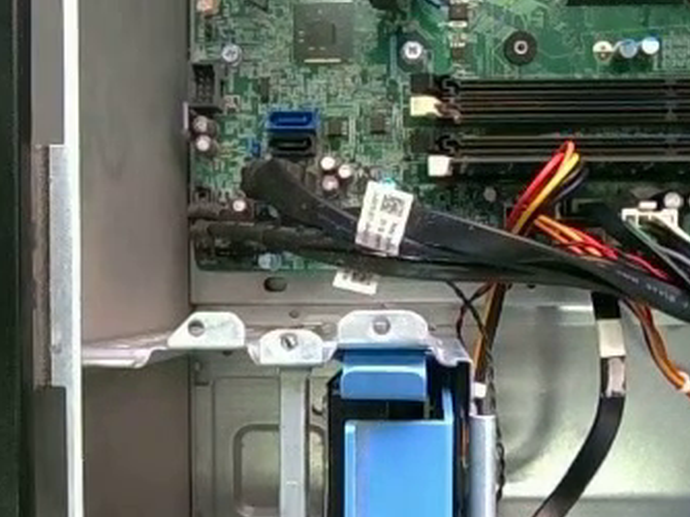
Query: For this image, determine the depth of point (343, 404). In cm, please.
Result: 15.8 cm or so.
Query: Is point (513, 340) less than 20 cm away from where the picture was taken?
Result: No
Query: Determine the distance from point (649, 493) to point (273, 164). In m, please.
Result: The distance is about 0.188 m.
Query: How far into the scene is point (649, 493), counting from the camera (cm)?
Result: 30.3 cm or so.
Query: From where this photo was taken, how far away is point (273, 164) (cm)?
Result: That's 25.6 cm.
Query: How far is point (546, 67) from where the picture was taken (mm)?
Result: Maybe 296 mm.
